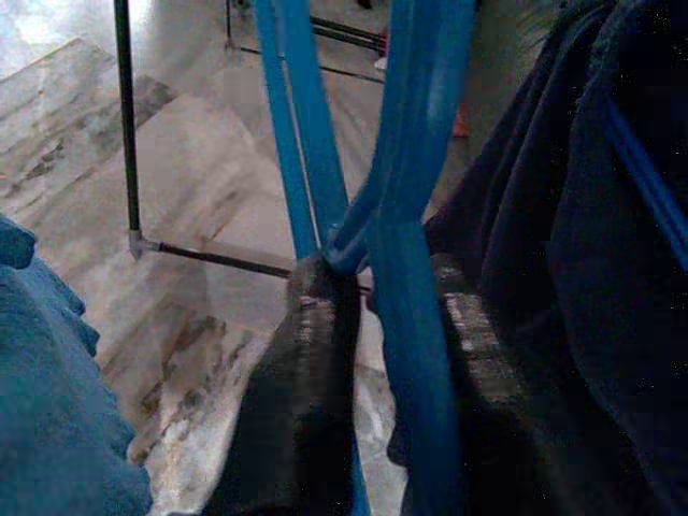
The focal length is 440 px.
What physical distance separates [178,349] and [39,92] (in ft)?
2.205

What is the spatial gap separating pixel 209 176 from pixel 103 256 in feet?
0.870

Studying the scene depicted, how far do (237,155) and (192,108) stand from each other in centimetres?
16.8

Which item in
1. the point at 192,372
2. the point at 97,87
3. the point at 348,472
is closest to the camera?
the point at 348,472

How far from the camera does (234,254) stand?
0.861 meters

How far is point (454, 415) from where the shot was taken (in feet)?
0.197

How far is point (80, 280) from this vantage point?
77.0 cm

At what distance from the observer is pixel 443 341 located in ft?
0.206

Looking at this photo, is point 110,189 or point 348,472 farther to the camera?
point 110,189

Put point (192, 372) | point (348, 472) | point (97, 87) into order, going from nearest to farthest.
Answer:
point (348, 472), point (192, 372), point (97, 87)

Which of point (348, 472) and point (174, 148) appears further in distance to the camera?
point (174, 148)

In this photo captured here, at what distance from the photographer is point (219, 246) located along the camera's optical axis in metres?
0.862

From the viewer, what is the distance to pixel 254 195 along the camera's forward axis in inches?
36.94

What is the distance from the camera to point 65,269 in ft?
2.538

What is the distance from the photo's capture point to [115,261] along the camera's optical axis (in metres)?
0.798

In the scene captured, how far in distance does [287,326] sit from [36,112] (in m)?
1.113

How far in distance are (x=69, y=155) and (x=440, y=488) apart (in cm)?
103.5

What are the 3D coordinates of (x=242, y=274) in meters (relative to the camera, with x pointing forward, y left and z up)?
(0.835, 0.195, -0.041)

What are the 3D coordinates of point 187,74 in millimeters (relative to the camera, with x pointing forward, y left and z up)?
(1062, 383, 436)

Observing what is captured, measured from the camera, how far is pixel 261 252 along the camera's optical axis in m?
0.876

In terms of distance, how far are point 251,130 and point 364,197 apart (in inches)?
40.20

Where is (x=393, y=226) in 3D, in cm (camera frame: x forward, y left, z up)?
(6.3, -0.7, 0.4)

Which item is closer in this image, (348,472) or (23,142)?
(348,472)
